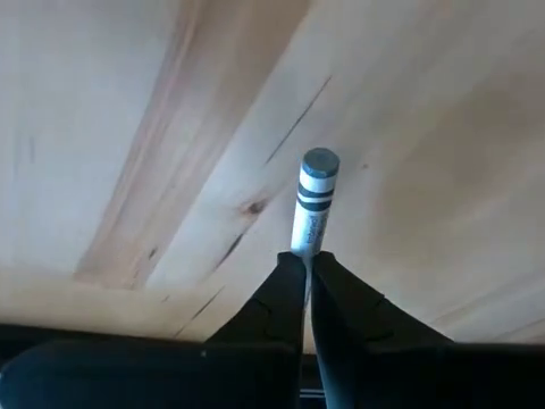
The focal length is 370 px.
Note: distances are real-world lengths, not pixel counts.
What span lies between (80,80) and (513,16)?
0.082 metres

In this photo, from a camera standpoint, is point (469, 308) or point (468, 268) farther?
point (469, 308)

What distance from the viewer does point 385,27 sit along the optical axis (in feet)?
0.221

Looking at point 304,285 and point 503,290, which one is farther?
point 503,290

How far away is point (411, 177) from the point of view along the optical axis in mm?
101

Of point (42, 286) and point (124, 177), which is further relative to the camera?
point (42, 286)

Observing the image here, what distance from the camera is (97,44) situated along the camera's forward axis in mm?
66

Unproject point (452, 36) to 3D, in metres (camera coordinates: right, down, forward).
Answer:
(0.034, -0.032, 0.069)

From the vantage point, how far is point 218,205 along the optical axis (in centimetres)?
10.4

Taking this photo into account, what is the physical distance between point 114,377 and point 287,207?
7.7cm

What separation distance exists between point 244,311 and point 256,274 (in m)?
0.071

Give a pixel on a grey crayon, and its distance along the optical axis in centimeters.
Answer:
[312, 202], 8.9 centimeters

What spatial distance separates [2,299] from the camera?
0.139m

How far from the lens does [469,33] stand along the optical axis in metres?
0.069

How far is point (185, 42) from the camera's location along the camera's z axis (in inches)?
2.62

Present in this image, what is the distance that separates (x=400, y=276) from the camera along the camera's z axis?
15.0cm

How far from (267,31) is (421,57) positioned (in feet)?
0.102

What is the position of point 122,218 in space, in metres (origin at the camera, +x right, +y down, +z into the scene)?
(-0.043, 0.004, 0.106)
